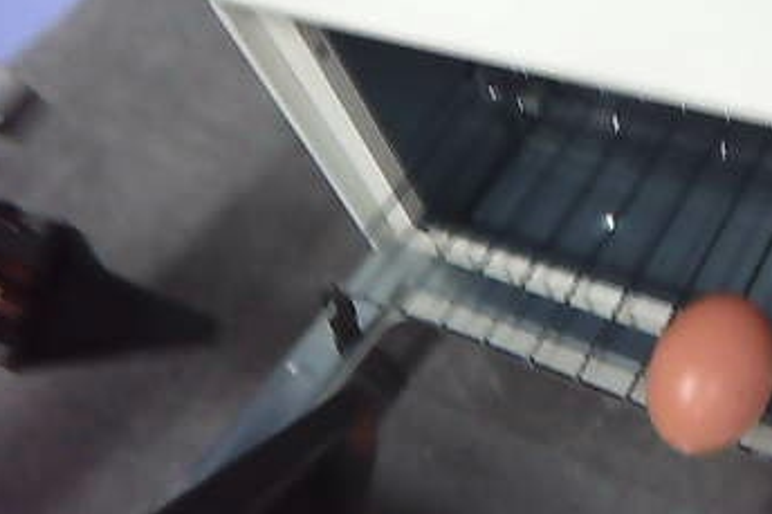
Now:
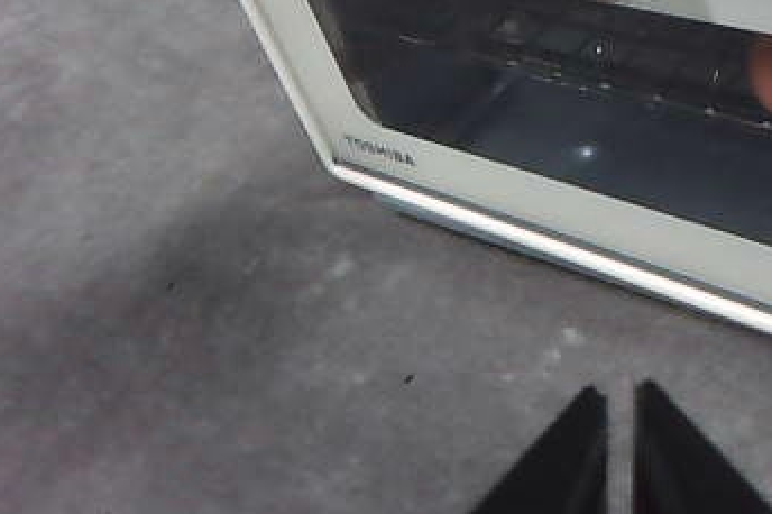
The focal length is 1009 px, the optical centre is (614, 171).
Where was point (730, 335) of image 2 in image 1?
hidden
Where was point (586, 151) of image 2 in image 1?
[607, 227]
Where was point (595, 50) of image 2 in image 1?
[607, 123]
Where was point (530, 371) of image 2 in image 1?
[574, 442]
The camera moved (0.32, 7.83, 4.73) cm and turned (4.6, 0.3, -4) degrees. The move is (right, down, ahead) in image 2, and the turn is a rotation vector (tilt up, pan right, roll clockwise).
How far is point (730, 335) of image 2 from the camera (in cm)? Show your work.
Same point in image 1: hidden, so can't triangulate
Depth ≈ 39.7 cm
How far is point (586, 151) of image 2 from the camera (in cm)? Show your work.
Same point in image 1: (607, 227)
Lens distortion: small
With the camera's turn undone = (607, 227) rotated by (-4.6, -0.3, 4) degrees = (595, 308)
Disparity in y = 308 - 151 = 157 px
Pixels from centre = 308 - 171 = 137 px
Depth = (focal length * move down - pixels from centre * move ahead) / disparity = (1009 * 7.83 - 137 * 4.73) / 157 = (7900.47 - 648.01) / 157 = 7252.46 / 157 = 46.2 cm
